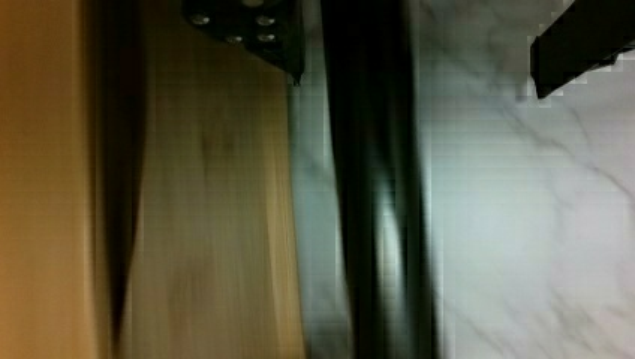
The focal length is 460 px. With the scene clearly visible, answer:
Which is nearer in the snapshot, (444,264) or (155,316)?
(155,316)

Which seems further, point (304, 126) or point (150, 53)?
point (304, 126)

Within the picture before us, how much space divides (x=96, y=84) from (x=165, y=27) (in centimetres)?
3.8

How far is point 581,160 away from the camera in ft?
0.593

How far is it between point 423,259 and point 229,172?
68mm

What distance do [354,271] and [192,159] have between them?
0.052 metres

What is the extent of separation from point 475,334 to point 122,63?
0.539ft

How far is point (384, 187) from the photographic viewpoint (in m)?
0.106

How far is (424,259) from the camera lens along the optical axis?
108mm

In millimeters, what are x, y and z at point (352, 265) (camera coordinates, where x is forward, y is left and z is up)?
(109, -7, -21)

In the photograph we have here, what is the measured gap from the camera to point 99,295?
76 mm

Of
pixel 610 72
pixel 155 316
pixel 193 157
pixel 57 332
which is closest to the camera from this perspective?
pixel 57 332

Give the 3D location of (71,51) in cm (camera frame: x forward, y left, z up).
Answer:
(7.8, 4.3, 2.1)

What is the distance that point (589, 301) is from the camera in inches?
7.07

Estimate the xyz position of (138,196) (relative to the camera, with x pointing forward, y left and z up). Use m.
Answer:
(0.097, 0.039, -0.005)

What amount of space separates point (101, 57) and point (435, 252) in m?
0.148

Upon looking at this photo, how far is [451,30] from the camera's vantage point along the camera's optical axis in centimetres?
19.1

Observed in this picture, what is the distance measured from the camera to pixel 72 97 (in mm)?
78

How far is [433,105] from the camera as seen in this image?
7.57 inches

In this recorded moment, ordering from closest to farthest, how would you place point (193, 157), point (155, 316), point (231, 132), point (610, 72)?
point (155, 316) < point (193, 157) < point (231, 132) < point (610, 72)

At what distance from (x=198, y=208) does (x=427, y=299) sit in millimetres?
63

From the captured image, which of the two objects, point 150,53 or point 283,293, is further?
point 283,293

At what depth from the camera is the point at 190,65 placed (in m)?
0.126
